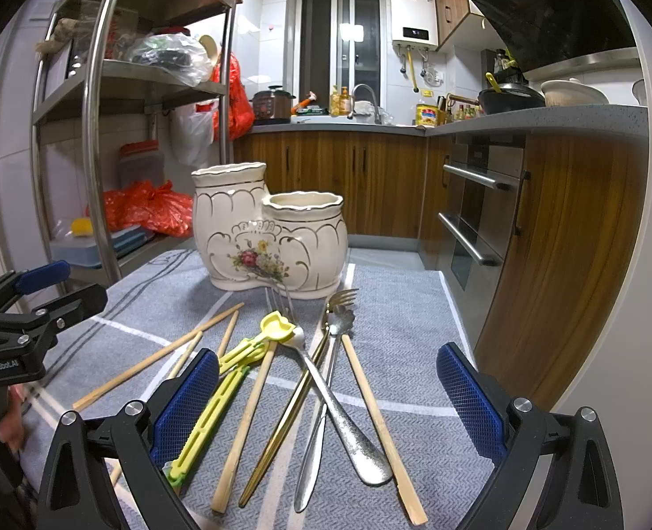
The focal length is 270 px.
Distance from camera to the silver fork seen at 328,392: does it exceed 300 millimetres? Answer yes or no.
no
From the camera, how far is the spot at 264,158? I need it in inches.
62.8 inches
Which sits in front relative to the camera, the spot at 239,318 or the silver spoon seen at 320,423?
the silver spoon seen at 320,423
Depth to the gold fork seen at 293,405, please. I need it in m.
0.159 metres
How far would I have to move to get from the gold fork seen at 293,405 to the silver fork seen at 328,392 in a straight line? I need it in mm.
26 millimetres
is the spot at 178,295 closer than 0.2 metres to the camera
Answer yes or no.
no
